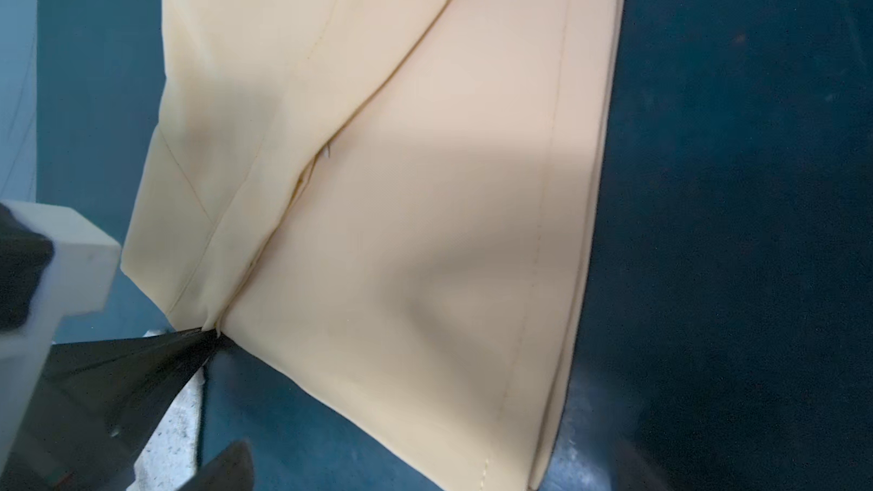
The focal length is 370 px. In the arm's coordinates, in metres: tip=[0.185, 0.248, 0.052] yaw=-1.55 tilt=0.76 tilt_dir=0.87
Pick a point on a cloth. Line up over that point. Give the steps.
Cloth: pixel (367, 203)
Going straight down, the gripper lands at: (493, 406)
Gap right in the picture ≈ -0.052 m
Gap up in the picture ≈ 0.070 m
Picture right, in the arm's axes = (cos(yaw), sin(yaw)) = (cos(-1.55), sin(-1.55)) = (0.021, -1.000)
Picture up, in the arm's axes = (-sin(yaw), cos(yaw)) = (1.000, 0.021)
Move = gap right * picture right + gap up * picture up = -0.052 * (0.021, -1.000) + 0.070 * (1.000, 0.021) = (0.069, 0.053) m
New position = tip + move = (0.185, 0.248) + (0.069, 0.053) = (0.254, 0.301) m
Distance to move = sqrt(0.069^2 + 0.053^2) = 0.087 m
Lined up before moving (within 0.02 m)? 0.087 >= 0.02, so no
